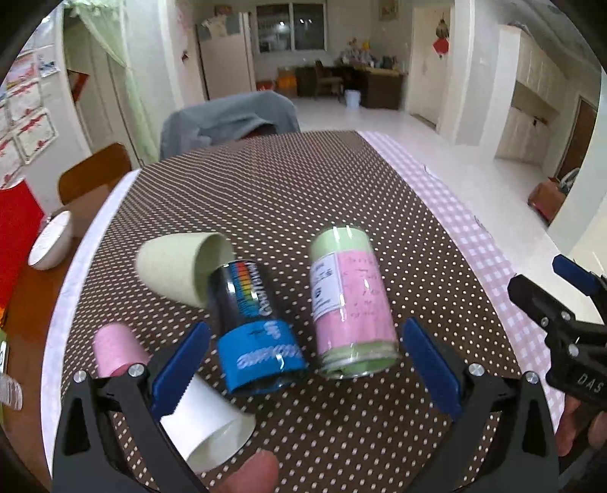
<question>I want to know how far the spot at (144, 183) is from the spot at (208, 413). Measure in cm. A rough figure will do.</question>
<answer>About 53 cm</answer>
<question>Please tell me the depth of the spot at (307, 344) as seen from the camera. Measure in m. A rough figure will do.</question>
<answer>About 0.21 m</answer>
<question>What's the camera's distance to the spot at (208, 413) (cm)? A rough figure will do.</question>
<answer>About 12 cm</answer>
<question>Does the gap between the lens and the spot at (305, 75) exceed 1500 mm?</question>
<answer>Yep</answer>
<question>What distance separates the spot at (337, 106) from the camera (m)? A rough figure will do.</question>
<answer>About 3.11 m</answer>
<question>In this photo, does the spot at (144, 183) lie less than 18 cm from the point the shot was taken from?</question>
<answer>Nope</answer>
